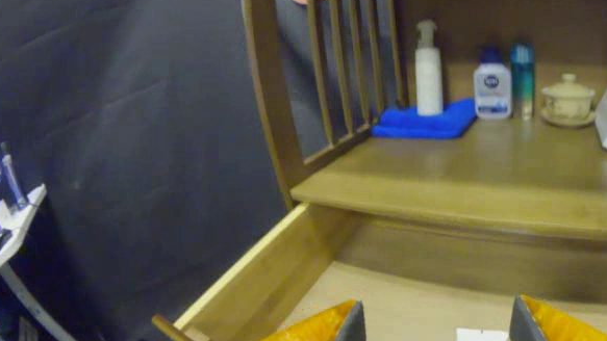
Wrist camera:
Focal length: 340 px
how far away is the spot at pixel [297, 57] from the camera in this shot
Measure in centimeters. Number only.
116.4
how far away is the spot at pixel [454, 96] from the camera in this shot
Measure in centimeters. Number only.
54.5
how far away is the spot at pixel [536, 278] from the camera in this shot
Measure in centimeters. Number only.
27.7
